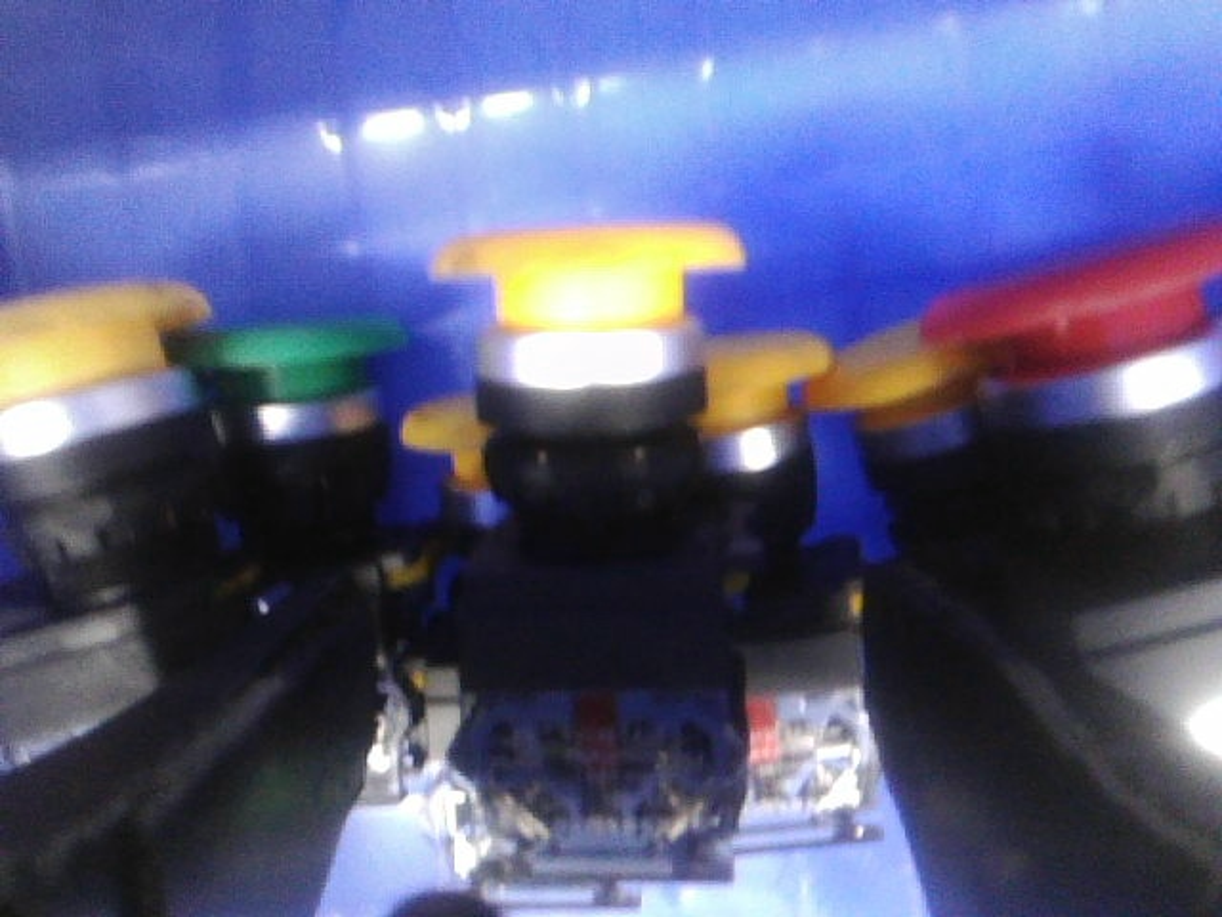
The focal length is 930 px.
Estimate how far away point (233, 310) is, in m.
0.177
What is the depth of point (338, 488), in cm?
14.4
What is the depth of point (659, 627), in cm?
11.0
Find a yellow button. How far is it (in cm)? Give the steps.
Location: (583, 277)
Opposite edges: (586, 228), (593, 329)
Apparent size = √((593 − 586)² + (329 − 228)²) = 101 px
Real size ≈ 1.1 cm
Depth = focal length × real size ÷ apparent size = 930 × 1.1 ÷ 101 = 10.1 cm
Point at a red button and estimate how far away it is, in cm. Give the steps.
Location: (1079, 316)
Opposite edges: (1068, 266), (1095, 368)
Apparent size = √((1095 − 1068)² + (368 − 266)²) = 106 px
Real size ≈ 1.3 cm
Depth = focal length × real size ÷ apparent size = 930 × 1.3 ÷ 106 = 11.4 cm
